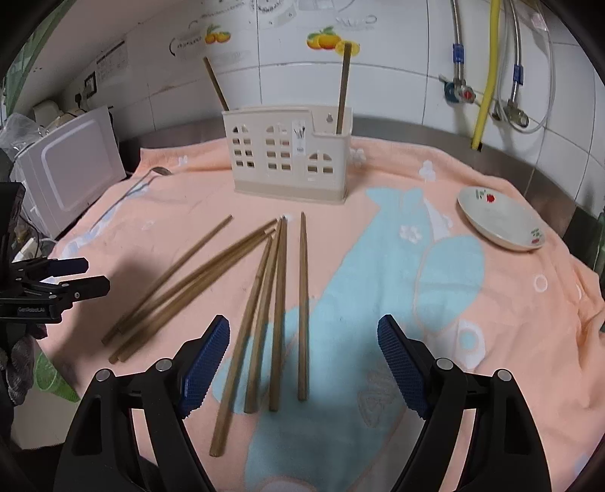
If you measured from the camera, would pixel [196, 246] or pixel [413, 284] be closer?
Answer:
pixel [413, 284]
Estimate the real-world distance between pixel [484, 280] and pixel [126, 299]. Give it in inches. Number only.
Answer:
16.8
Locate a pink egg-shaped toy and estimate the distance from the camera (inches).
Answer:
pink egg-shaped toy not visible
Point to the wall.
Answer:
[378, 87]
